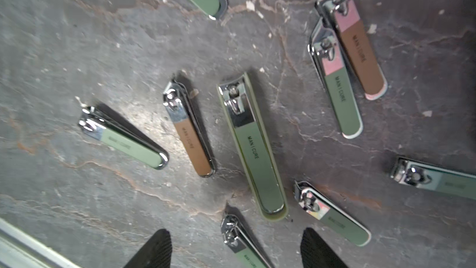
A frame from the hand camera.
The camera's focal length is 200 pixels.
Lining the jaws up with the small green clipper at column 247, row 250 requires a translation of 6 mm to the right and 30 mm down.
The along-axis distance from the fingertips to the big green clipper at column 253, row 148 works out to 32 mm.
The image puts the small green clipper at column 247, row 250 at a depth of 125 mm.
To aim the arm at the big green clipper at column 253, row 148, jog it 9 mm to the right and 32 mm up.
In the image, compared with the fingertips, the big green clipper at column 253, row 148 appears higher.
